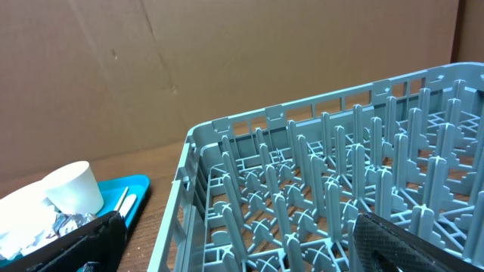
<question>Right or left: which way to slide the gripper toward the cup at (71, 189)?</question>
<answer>left</answer>
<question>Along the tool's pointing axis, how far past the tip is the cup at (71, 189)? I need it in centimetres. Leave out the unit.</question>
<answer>24.5</answer>
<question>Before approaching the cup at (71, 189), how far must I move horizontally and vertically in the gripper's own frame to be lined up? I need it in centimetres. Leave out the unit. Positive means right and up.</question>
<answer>(-27.1, -17.0)</answer>
